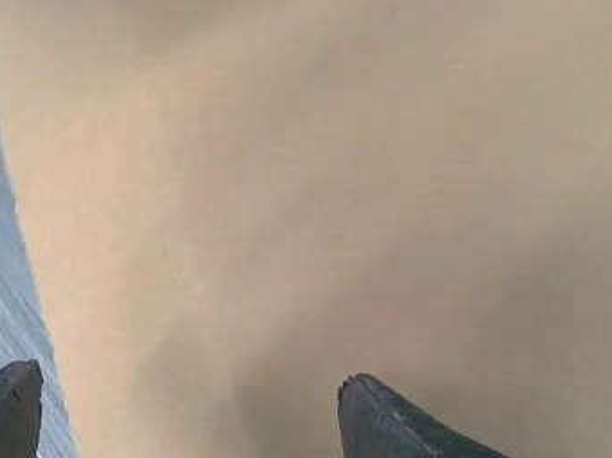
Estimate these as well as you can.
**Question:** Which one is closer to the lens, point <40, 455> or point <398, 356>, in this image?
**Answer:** point <398, 356>

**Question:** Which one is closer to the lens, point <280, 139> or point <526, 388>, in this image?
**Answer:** point <526, 388>

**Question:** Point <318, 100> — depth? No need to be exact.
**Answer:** 20 centimetres

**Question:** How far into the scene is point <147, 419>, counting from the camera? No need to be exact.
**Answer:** 20 centimetres

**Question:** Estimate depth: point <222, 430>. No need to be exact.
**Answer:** 20 centimetres

